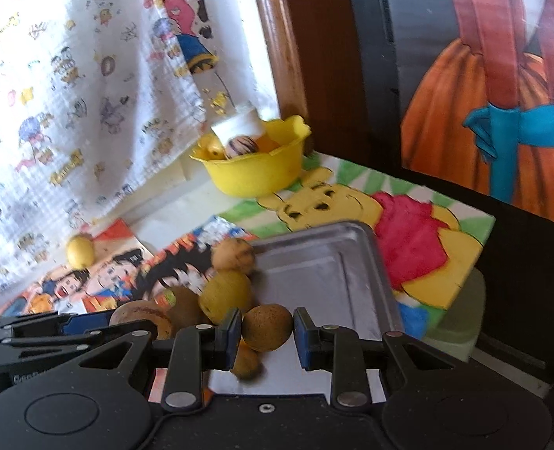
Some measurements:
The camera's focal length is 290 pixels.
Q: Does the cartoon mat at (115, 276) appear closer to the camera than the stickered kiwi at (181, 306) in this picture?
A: No
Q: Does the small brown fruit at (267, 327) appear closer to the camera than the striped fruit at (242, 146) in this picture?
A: Yes
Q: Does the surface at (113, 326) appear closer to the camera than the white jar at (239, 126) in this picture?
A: Yes
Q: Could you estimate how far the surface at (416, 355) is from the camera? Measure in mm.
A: 75
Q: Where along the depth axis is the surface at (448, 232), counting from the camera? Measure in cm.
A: 35.7
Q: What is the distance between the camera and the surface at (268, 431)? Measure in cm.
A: 4.5
